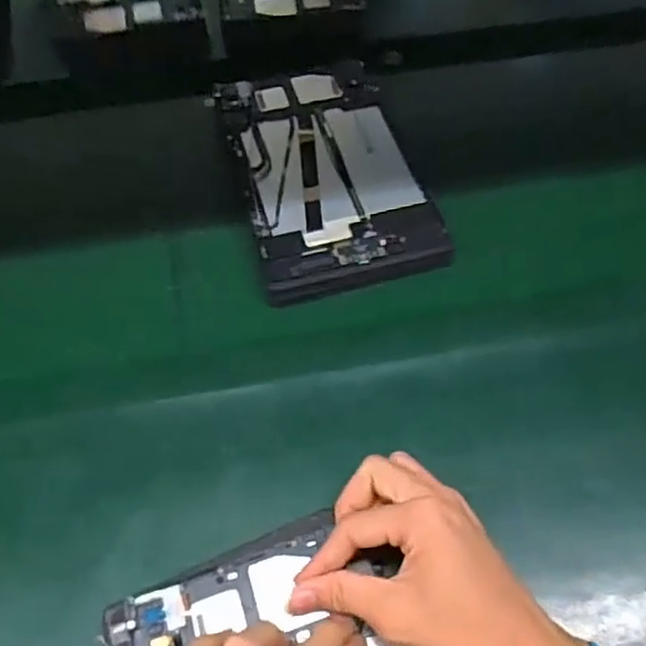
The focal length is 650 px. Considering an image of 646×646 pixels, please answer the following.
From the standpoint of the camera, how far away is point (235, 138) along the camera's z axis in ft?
1.906

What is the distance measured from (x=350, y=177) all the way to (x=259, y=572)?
1.066 ft

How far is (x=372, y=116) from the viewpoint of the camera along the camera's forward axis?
23.55 inches

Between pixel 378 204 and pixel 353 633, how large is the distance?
1.065ft

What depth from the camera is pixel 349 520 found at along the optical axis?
36.6cm

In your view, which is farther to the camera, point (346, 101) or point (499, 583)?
point (346, 101)

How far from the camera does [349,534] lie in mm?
365

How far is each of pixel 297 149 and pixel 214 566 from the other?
354 mm

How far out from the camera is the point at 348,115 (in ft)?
1.954

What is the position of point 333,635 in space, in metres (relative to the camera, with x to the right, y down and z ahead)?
(0.006, 0.167, 0.348)

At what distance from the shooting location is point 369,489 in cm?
39.3

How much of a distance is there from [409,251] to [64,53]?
0.444 metres

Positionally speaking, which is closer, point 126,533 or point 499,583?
point 499,583

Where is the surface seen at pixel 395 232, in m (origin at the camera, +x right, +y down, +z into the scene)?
(0.058, -0.072, 0.523)

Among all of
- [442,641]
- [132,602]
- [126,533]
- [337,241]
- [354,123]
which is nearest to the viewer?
[442,641]

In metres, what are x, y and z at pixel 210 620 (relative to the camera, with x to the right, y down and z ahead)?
(-0.066, 0.173, 0.380)

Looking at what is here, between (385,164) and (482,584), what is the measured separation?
35.3 centimetres

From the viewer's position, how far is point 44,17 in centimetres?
70.6

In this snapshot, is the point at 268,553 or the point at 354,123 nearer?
the point at 268,553

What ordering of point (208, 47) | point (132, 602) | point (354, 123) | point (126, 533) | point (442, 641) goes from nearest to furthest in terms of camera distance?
point (442, 641), point (132, 602), point (126, 533), point (354, 123), point (208, 47)

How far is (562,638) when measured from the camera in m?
0.334

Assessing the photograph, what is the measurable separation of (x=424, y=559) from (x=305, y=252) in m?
0.260

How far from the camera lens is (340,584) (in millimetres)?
362
